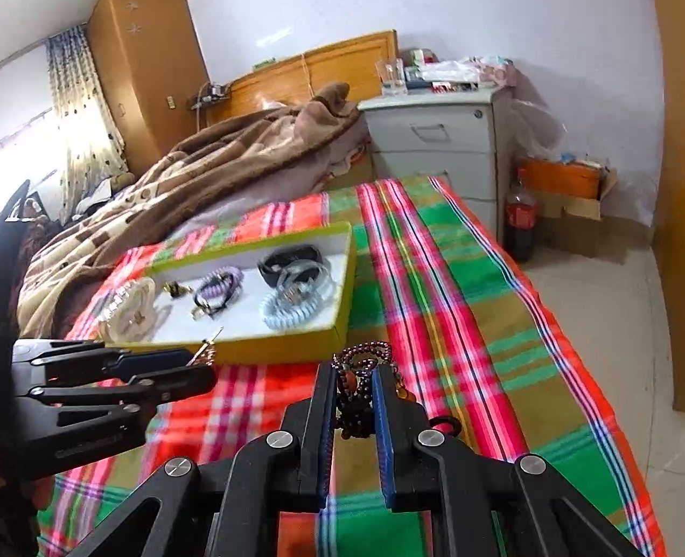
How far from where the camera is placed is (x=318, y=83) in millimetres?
1355

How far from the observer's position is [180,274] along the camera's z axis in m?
0.39

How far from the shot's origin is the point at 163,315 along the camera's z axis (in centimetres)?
33.7

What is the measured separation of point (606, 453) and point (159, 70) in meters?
2.48

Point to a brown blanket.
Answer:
(203, 172)

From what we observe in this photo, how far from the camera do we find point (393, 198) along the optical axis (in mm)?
434

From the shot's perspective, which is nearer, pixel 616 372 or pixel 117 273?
pixel 117 273

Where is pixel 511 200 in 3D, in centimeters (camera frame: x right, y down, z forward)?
(54.1, -25.5, 94.8)

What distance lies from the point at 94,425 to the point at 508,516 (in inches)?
5.51

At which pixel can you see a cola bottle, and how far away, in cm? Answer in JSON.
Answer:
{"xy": [521, 220], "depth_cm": 94.8}

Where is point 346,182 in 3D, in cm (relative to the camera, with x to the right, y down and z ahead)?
(1.1, -29.0, 98.0)

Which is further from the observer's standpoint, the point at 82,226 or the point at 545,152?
the point at 82,226

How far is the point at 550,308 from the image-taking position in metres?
0.83

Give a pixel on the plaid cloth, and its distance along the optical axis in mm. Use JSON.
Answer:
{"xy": [461, 306], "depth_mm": 245}

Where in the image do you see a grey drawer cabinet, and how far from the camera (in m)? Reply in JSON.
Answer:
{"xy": [440, 145], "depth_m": 0.854}

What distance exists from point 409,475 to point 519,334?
178 mm

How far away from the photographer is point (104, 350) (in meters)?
0.17

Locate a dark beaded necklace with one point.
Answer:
(359, 361)

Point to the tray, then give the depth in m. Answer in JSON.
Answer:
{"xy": [294, 342], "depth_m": 0.222}

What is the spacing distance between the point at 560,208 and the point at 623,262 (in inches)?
13.36

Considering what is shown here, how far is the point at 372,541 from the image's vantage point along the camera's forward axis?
126 millimetres

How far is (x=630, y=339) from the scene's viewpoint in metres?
0.65

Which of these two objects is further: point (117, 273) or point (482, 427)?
point (117, 273)
